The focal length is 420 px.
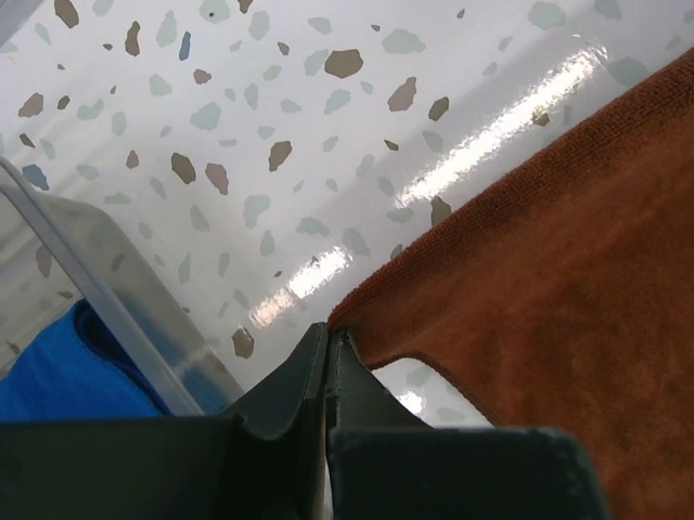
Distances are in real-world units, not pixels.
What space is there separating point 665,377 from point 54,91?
1.291 feet

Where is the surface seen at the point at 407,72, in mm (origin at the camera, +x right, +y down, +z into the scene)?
(29, -104, 229)

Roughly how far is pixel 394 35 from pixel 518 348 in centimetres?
18.5

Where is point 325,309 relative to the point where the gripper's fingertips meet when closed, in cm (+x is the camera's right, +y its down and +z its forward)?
(-0.8, 0.3, 10.2)

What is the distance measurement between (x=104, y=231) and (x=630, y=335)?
0.982 feet

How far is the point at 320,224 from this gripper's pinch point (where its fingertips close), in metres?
0.108

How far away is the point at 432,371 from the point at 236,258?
133 mm

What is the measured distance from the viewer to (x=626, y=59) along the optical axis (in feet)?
0.695

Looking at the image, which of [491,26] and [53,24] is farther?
[53,24]

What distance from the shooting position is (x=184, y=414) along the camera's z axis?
18.1 cm

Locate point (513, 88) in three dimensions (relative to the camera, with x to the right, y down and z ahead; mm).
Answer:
(84, -93, 221)

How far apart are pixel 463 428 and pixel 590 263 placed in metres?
0.223

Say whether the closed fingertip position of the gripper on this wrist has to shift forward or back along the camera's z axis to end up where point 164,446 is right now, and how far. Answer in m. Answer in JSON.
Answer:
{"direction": "back", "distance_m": 0.116}

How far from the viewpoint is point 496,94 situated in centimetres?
22.3

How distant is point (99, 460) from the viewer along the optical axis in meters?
0.031

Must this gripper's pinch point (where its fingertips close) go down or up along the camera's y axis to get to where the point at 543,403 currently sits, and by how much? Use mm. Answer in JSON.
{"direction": "down", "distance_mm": 54}

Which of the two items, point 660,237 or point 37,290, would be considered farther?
point 37,290

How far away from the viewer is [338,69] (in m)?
0.234

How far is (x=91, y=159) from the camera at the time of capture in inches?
10.33

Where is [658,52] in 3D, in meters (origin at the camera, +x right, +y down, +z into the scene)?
(0.153, -0.106, 0.209)

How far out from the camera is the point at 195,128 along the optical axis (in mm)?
250

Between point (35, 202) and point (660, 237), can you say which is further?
point (660, 237)

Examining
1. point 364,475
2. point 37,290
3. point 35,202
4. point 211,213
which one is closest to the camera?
point 364,475

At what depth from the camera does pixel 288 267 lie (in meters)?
0.250

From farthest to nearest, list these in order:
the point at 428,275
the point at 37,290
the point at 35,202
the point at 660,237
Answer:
the point at 37,290, the point at 660,237, the point at 35,202, the point at 428,275

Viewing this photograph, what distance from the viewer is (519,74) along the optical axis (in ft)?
0.722

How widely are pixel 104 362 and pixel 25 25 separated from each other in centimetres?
21.4
